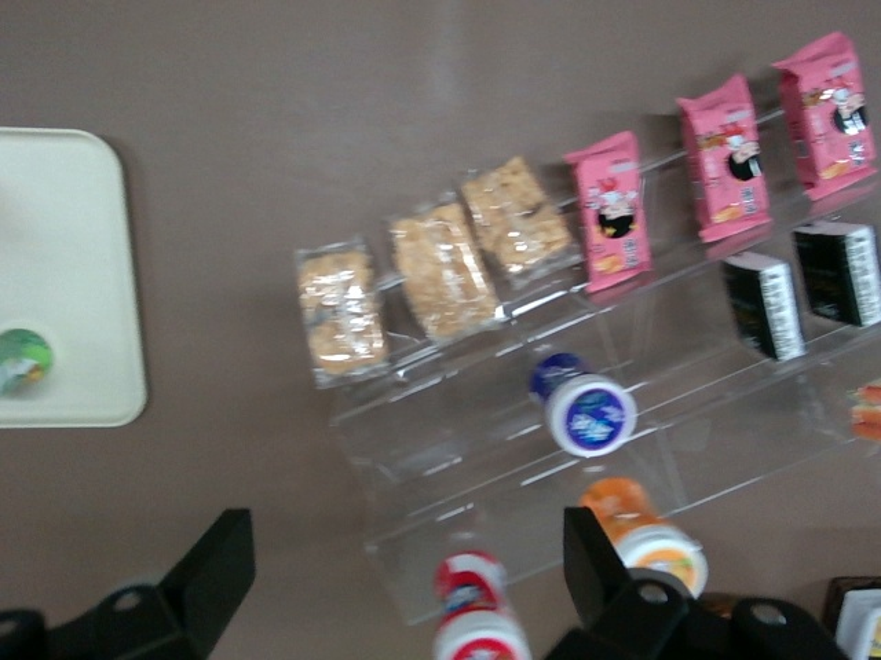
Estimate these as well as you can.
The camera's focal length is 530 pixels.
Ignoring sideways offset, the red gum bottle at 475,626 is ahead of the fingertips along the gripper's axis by 0.15 m.
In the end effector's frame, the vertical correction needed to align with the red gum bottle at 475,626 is 0.15 m down.
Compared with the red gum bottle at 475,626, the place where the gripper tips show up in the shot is higher.
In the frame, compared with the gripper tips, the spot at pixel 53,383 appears higher.
